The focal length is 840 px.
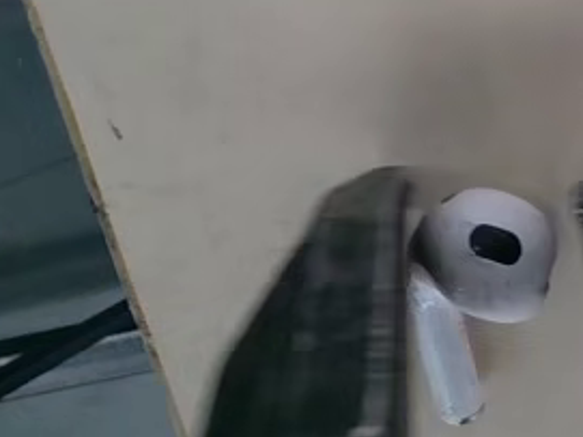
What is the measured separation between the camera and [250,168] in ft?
0.349

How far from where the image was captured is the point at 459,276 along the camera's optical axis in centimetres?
9.5

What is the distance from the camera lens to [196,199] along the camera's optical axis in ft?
0.357

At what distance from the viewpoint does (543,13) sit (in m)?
0.093

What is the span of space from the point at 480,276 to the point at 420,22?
30 millimetres

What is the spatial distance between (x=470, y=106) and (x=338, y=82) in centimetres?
1.6

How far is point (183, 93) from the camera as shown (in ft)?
0.344

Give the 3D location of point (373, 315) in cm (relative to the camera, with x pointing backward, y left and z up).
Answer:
(-7.1, -0.7, -0.8)

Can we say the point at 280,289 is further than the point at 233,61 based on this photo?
No

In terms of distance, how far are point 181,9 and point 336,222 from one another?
0.110 ft

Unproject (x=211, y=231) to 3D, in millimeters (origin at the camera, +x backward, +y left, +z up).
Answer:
(-110, 10, -1)

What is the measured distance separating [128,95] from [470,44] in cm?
4.2

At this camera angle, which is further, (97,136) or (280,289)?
(97,136)

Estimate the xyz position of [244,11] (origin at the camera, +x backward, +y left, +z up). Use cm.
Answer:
(-10.0, 0.6, 2.4)

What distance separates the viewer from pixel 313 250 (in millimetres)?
83

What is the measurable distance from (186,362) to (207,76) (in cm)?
3.8

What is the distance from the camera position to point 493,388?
0.110m

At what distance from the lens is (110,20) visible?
103 mm

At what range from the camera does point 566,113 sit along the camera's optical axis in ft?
0.316

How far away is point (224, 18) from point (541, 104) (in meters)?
0.039
